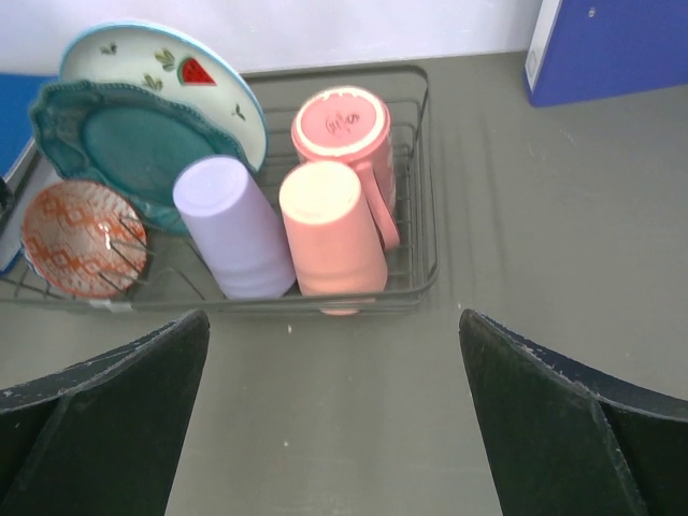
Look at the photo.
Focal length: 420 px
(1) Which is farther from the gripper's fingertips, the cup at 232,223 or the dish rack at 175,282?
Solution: dish rack
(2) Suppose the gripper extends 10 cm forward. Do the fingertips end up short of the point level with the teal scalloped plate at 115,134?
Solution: yes
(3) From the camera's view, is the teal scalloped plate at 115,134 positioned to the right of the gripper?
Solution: no
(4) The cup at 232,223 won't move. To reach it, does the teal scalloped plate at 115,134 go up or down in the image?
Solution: down
